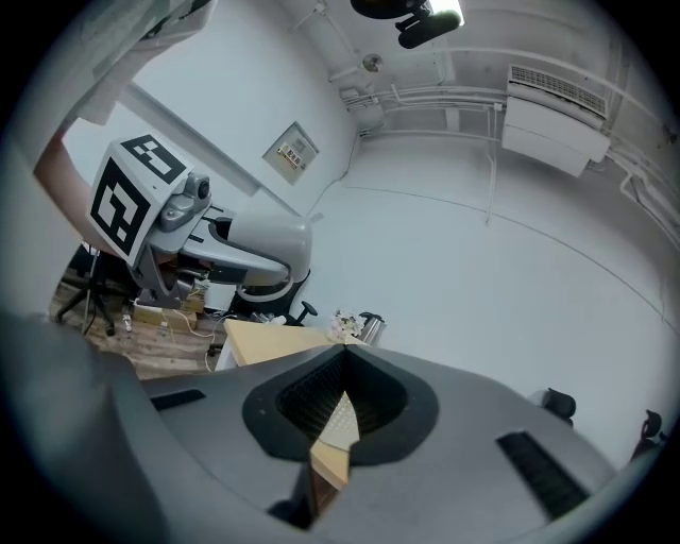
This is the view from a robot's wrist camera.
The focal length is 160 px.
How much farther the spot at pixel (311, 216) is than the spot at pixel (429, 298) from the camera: three feet.
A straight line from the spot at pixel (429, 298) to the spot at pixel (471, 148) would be six feet long.
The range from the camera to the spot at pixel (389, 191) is five feet.
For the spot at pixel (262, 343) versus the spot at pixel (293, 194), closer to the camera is the spot at pixel (262, 343).
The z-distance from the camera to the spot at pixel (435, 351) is three feet.
